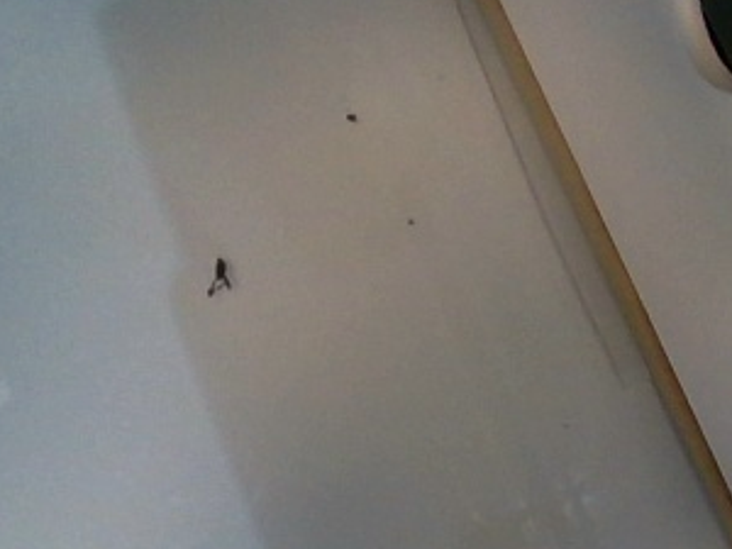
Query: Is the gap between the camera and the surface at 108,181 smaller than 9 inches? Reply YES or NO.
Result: NO.
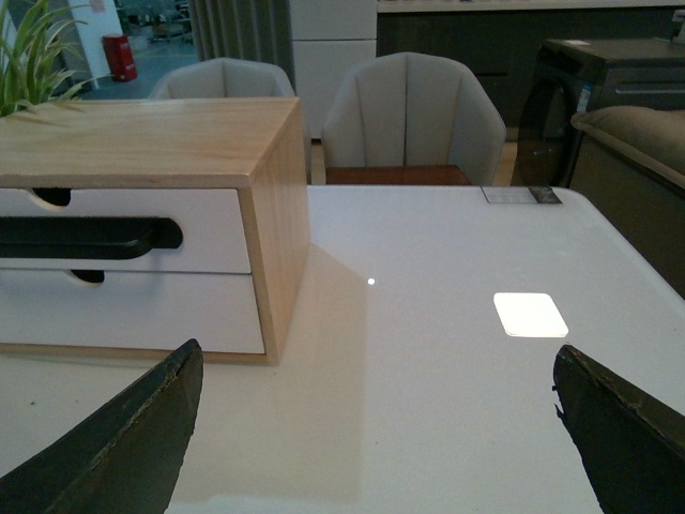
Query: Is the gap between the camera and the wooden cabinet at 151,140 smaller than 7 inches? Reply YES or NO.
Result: NO.
